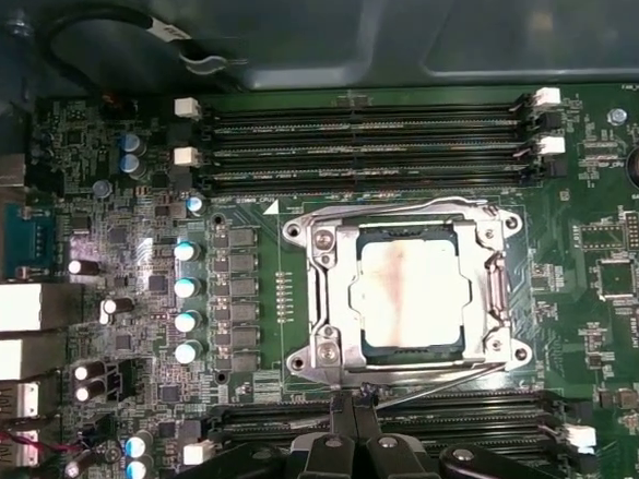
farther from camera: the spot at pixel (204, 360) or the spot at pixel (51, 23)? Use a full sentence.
Looking at the spot at pixel (204, 360) and the spot at pixel (51, 23), the one further back is the spot at pixel (204, 360).
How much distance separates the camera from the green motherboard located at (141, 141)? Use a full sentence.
The range from the camera to the green motherboard located at (141, 141) is 0.187 meters.
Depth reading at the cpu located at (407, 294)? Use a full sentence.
Relative to the camera, the cpu located at (407, 294) sits at a depth of 0.177 meters.
